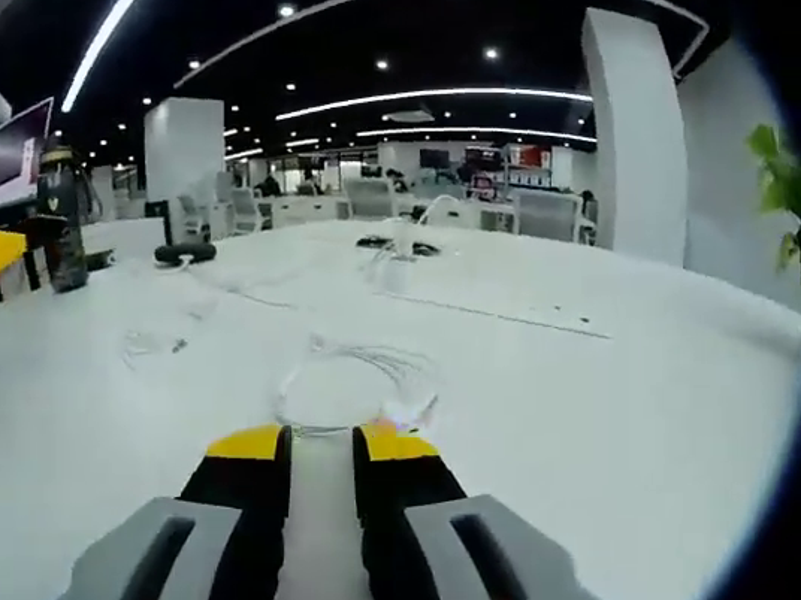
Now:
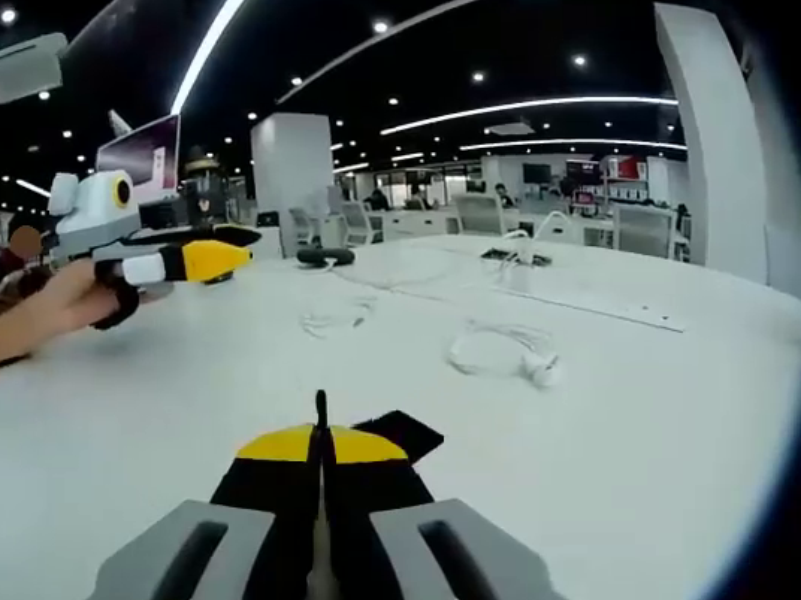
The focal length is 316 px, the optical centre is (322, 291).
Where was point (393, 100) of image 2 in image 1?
[291, 86]
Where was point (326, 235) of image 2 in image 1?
[214, 223]
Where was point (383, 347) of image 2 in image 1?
[194, 382]
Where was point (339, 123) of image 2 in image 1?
[235, 108]
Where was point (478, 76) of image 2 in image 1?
[382, 64]
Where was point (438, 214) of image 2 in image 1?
[329, 199]
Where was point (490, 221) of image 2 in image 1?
[382, 206]
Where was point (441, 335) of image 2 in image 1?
[274, 361]
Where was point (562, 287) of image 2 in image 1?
[448, 283]
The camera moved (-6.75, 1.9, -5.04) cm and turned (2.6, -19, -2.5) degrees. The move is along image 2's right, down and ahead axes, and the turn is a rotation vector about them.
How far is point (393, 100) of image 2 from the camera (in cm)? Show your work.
In image 1: (291, 86)
Lens distortion: too large to triangulate
Depth ~ 433.2 cm
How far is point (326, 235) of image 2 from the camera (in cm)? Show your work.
In image 1: (214, 223)
Lens distortion: small
With the camera's turn undone = (214, 223) rotated by (-2.6, 19, 2.5) degrees = (326, 239)
Shift in y = 239 - 235 = 4 px, too small to triangulate
Depth ~ 393.2 cm
